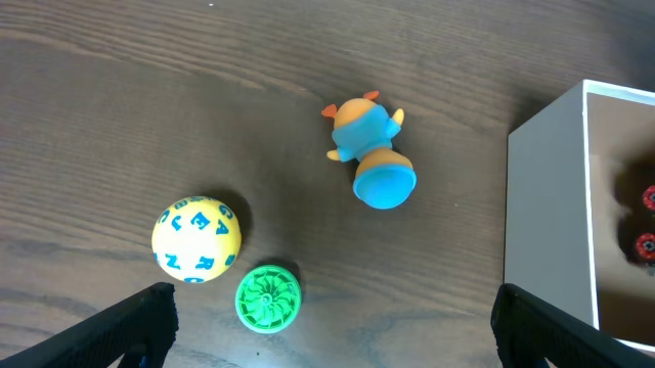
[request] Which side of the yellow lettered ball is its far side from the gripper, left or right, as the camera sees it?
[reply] Left
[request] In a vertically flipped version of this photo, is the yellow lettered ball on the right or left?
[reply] Left
